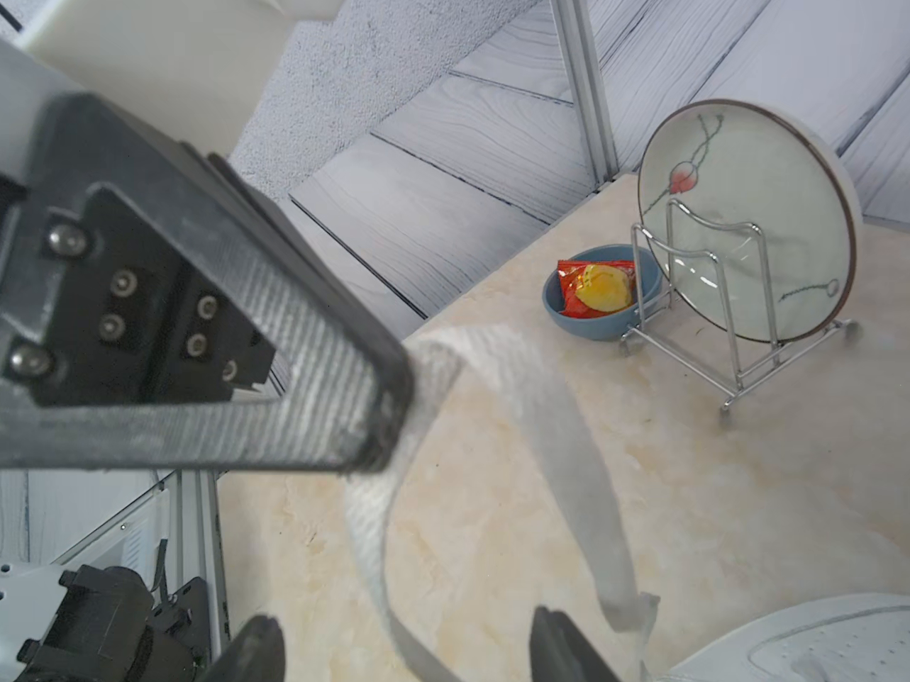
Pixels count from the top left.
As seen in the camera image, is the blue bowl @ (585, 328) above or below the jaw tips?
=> The blue bowl @ (585, 328) appears above the jaw tips in the camera image.
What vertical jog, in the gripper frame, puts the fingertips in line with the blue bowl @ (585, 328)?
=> It's 106mm down.
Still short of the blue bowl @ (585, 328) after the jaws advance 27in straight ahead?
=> No.
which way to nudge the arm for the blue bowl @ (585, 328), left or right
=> Right for the blue bowl @ (585, 328).
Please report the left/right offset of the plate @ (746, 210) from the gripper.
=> 237mm to the right, approximately.
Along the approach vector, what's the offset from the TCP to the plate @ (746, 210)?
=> Approximately 282mm.
